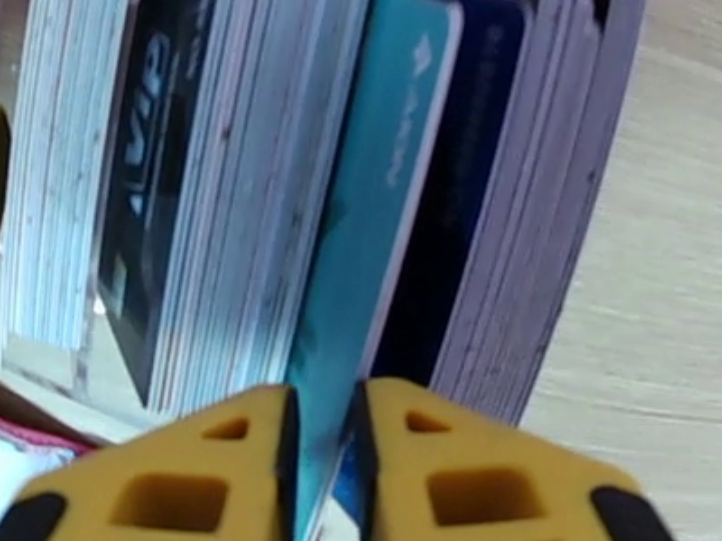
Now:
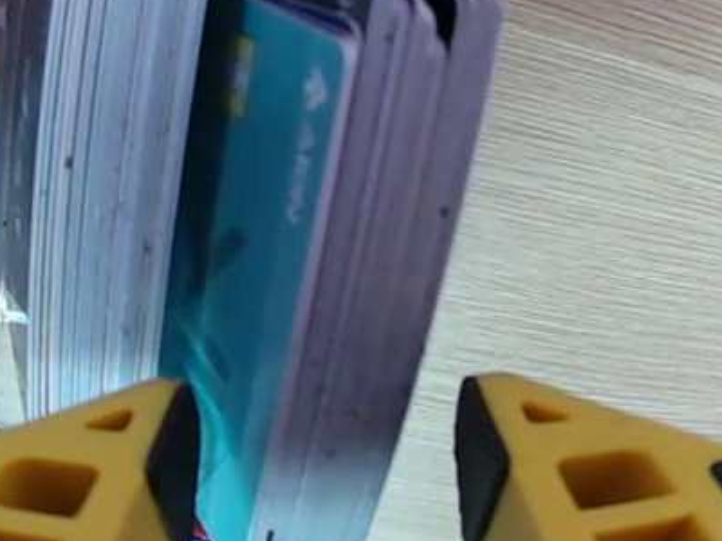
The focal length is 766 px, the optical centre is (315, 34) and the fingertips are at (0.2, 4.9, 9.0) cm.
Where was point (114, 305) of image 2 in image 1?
[256, 277]
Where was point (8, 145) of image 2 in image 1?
[131, 122]
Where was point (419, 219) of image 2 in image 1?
[568, 184]
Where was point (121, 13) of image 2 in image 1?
out of view
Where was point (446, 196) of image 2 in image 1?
[592, 164]
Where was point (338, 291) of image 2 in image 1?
[495, 251]
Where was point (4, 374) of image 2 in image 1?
[106, 357]
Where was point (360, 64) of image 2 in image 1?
[530, 41]
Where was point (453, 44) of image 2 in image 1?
[606, 27]
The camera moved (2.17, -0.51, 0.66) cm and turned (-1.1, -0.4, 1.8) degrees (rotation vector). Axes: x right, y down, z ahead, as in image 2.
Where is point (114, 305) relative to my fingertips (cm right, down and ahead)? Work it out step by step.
In image 1: (256, 277)
Lens distortion: too large to triangulate
Depth by eye ≈ 9.9 cm
Right of the camera ≈ -2.8 cm
Down from the camera ≈ 3.8 cm
From the fingertips = (right, down, depth) - fingertips = (-2.8, 3.8, 9.9) - (0.2, 4.9, 9.0) = (-3.0, -1.1, 0.9) cm
Between the fingers? maybe
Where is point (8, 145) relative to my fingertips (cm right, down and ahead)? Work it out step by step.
In image 1: (131, 122)
Lens distortion: too large to triangulate
Depth by eye ≈ 10.6 cm
Right of the camera ≈ -4.6 cm
Down from the camera ≈ 1.6 cm
From the fingertips = (right, down, depth) - fingertips = (-4.6, 1.6, 10.6) - (0.2, 4.9, 9.0) = (-4.8, -3.3, 1.6) cm
Between the fingers? no
